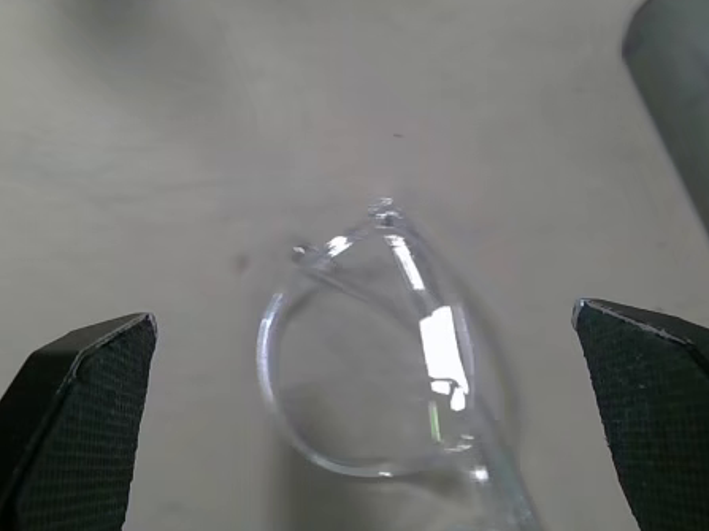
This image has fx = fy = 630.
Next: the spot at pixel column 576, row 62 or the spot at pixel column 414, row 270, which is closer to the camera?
spot at pixel column 414, row 270
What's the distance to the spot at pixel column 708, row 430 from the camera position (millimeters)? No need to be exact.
71
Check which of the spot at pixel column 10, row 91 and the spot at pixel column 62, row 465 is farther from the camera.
spot at pixel column 10, row 91
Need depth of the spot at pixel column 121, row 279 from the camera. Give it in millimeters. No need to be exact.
144
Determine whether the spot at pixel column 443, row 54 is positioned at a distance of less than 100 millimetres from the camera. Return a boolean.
False
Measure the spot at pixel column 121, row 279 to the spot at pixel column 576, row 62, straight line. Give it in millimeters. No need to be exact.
139
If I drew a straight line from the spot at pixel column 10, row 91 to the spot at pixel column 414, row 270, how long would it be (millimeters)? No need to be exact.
117
